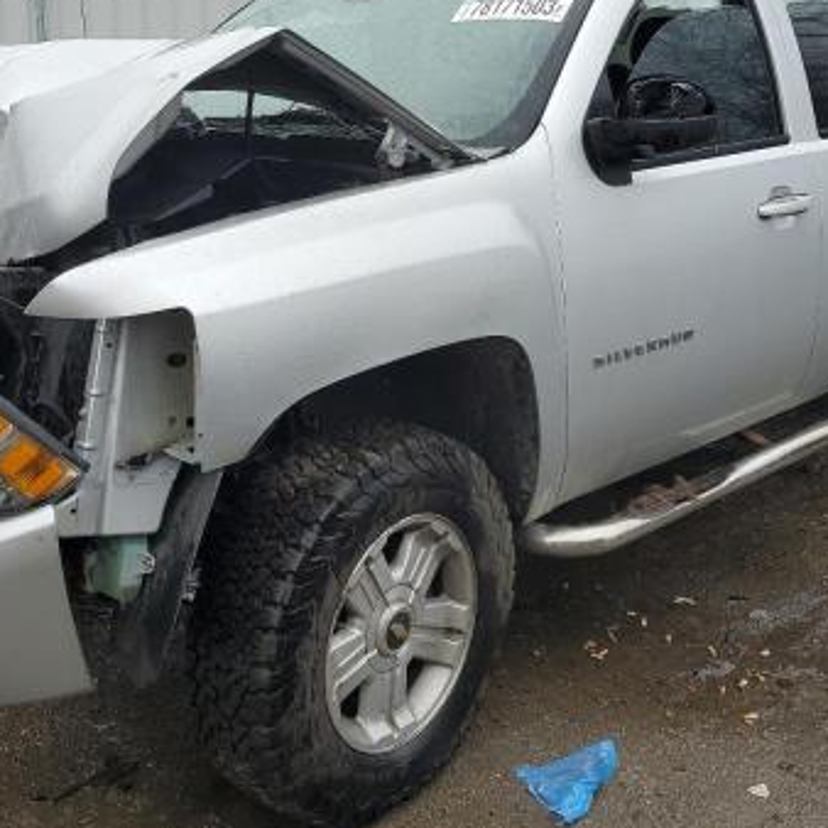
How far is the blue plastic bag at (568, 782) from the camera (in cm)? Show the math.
Endpoints: (518, 781), (618, 749)
Real size ≈ 24.4 cm
Size in pixels = √((618 − 518)² + (781 − 749)²) = 105 px
Focal length ≈ 1310 px
Depth = focal length × real size / size in pixels = 1310 × 24.4 / 105 = 304.4 cm
